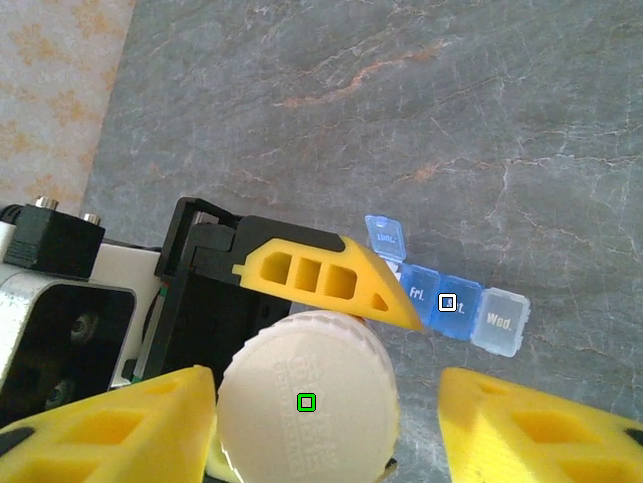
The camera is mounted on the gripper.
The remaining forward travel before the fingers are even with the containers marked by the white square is 15.5 cm.
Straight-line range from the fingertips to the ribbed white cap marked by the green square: 1.0 cm.
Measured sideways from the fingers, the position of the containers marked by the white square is 8.4 cm to the right.
